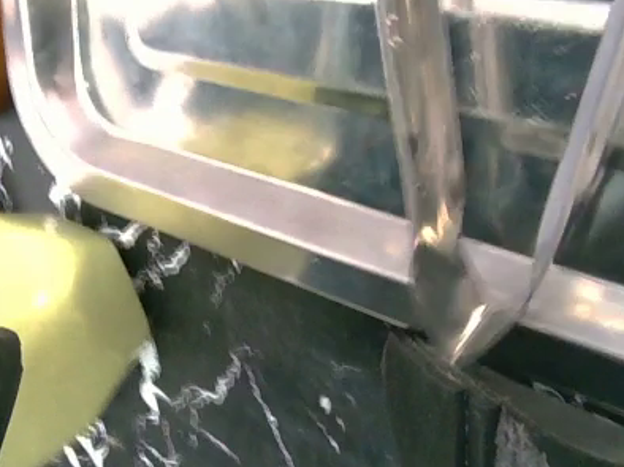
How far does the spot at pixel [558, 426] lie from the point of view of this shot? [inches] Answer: Close to 3.5 inches.
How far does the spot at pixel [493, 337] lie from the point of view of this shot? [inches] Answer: Close to 5.5 inches.
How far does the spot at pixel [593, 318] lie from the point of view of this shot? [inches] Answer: Close to 5.0 inches.
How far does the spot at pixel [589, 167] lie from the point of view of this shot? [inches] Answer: Close to 4.8 inches.
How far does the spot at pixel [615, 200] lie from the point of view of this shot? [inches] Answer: Close to 4.8 inches.
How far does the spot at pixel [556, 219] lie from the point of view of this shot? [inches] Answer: Close to 5.1 inches.
